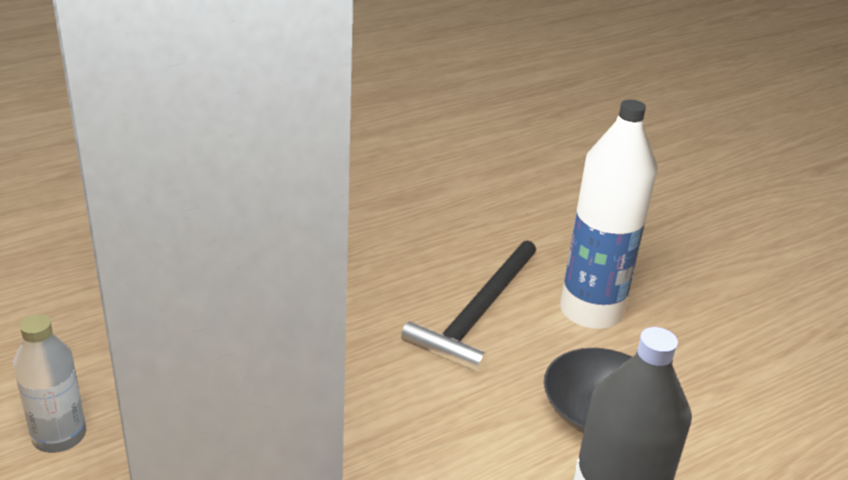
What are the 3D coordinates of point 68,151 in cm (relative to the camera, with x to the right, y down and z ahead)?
(-58.0, -14.4, 160.4)

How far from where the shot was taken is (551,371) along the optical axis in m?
1.189

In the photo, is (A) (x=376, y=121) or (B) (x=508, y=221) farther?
(A) (x=376, y=121)

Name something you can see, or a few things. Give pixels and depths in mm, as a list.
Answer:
- hammer [469, 316]: 1282 mm

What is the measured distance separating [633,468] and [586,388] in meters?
0.366

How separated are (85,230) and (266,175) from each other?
826 mm

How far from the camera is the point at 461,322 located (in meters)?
1.270

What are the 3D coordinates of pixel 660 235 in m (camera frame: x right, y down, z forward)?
(0.363, -0.007, 1.509)

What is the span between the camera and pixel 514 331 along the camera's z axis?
1.301 m

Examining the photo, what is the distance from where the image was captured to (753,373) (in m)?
1.262

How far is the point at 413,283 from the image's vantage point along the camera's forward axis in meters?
1.372

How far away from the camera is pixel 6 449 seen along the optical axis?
108.2 centimetres

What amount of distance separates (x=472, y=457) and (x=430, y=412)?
8.3 cm

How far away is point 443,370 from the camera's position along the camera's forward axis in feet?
4.036

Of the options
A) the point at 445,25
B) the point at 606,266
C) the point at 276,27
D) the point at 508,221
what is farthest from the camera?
the point at 445,25

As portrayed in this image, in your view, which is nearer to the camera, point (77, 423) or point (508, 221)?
point (77, 423)

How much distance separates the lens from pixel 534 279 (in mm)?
1397

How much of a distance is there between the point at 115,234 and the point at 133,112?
10.0 centimetres
